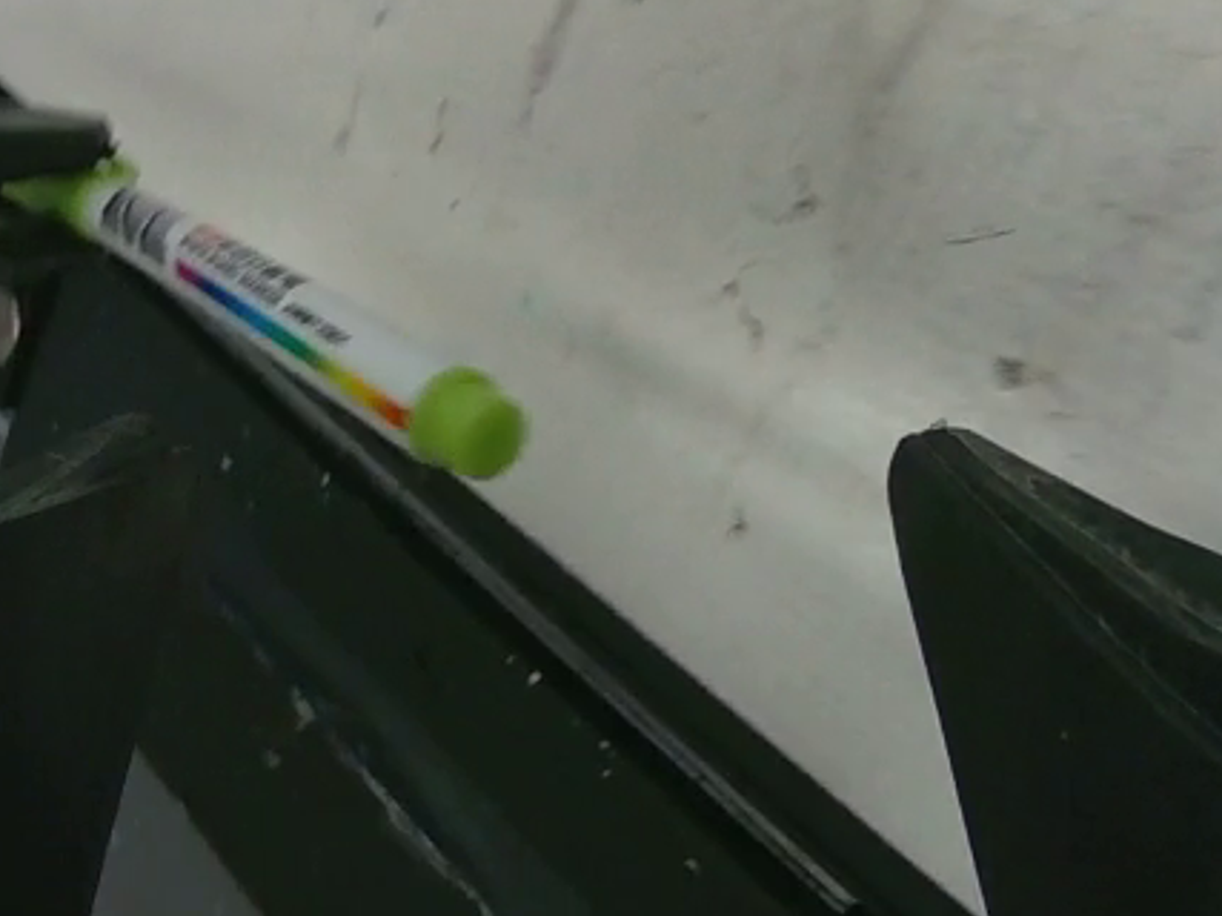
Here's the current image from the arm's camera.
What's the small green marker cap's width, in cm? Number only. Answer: 1.1
